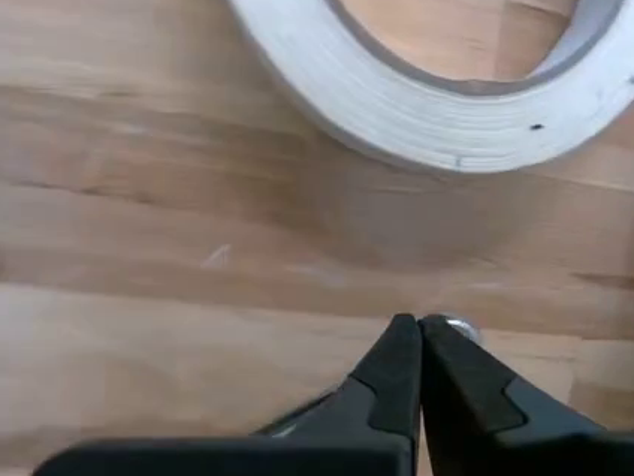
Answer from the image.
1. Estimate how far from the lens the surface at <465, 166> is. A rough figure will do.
The distance between the lens and the surface at <465, 166> is 11 cm.
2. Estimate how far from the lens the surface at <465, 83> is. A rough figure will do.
The distance between the lens and the surface at <465, 83> is 11 cm.
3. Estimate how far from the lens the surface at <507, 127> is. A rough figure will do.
The distance between the lens and the surface at <507, 127> is 11 cm.
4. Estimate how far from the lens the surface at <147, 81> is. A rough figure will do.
The distance between the lens and the surface at <147, 81> is 12 cm.
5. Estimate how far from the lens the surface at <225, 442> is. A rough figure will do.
The distance between the lens and the surface at <225, 442> is 4 cm.
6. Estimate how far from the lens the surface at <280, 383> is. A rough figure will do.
The distance between the lens and the surface at <280, 383> is 13 cm.
